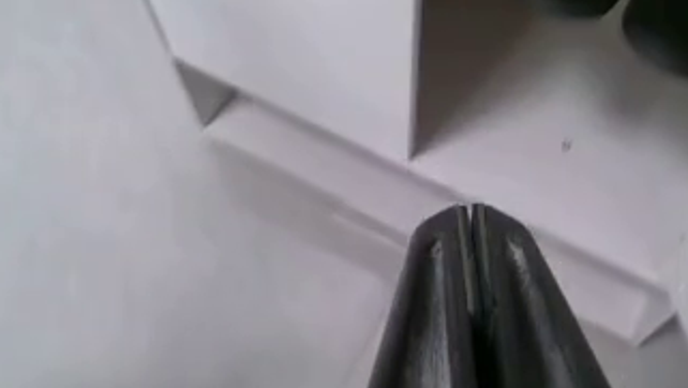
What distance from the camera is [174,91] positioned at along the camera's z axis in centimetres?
88.1

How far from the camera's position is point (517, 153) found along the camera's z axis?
650 mm

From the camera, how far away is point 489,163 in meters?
0.652

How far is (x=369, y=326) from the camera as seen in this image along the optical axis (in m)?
0.699

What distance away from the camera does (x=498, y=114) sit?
670 millimetres

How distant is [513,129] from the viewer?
26.02 inches
